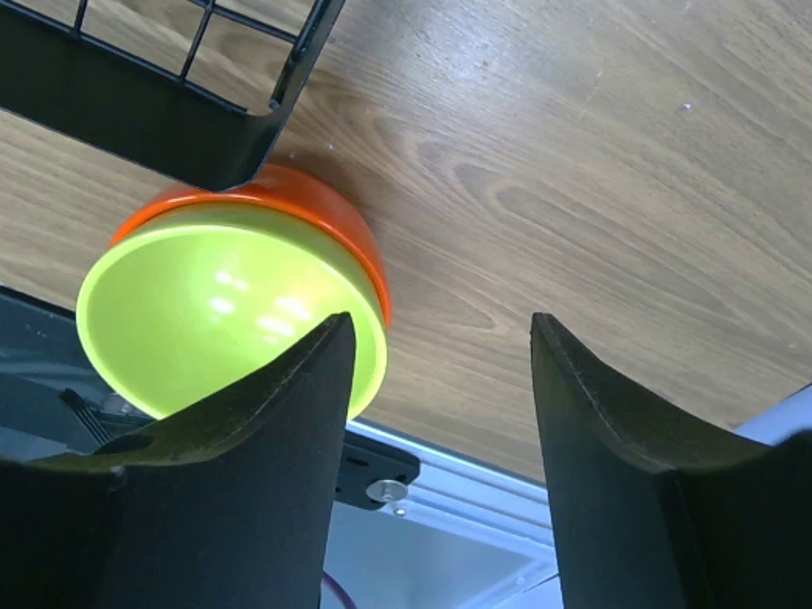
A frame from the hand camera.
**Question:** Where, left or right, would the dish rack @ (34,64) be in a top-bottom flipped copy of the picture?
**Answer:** left

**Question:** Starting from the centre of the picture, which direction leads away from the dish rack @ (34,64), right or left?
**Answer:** right

